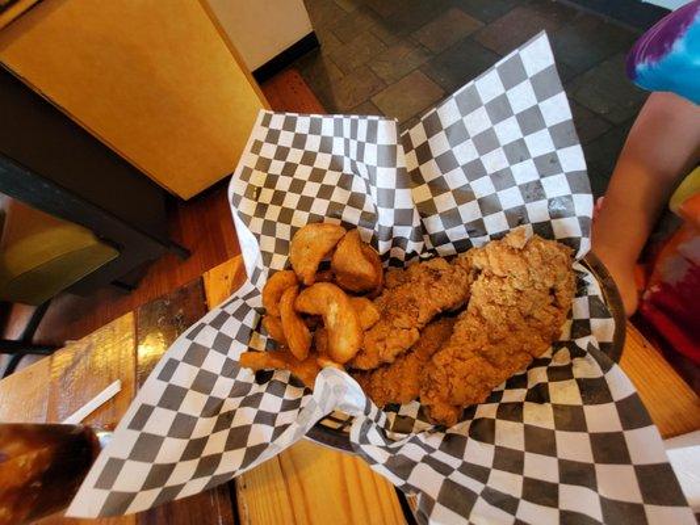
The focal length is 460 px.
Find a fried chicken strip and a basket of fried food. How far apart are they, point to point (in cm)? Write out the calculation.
Fried chicken strip: pixel (499, 320), depth ≈ 29.0 cm
Basket of fried food: pixel (416, 315), depth ≈ 31.4 cm
Difference across the image ≈ 4.9 cm
Depth difference = 31.4 − 29.0 = 2.4 cm
Straight-line distance = √(difference across the image² + depth difference²) = √(4.9² + 2.4²) = 5.5 cm
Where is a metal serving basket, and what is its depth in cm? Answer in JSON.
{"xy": [611, 294], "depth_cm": 27.9}
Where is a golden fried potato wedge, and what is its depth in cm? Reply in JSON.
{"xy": [334, 319], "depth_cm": 31.8}
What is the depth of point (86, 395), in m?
0.367
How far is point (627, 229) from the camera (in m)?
0.369
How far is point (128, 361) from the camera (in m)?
0.372
